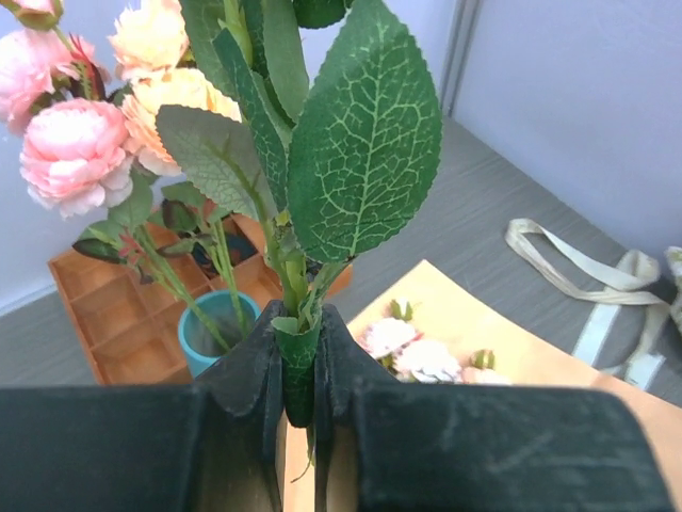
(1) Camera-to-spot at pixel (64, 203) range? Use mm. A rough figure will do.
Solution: 265 mm
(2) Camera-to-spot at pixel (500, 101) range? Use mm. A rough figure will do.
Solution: 816 mm
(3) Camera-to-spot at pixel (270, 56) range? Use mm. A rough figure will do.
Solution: 93 mm
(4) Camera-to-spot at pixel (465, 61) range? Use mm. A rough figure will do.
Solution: 838 mm
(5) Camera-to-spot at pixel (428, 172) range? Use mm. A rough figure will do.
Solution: 89 mm
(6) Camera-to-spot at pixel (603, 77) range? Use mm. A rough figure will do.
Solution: 659 mm
